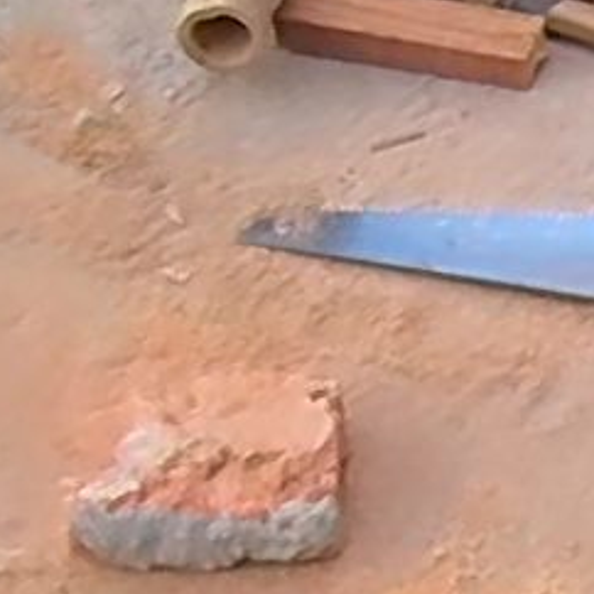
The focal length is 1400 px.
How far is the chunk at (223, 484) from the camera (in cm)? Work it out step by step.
Edge pixels: (72, 498), (342, 496)
Real size ≈ 15.5 cm
Size in the image = √((342 − 72)² + (498 − 496)²) = 270 px
Depth = focal length × real size ÷ size in the image = 1400 × 15.5 ÷ 270 = 80.4 cm
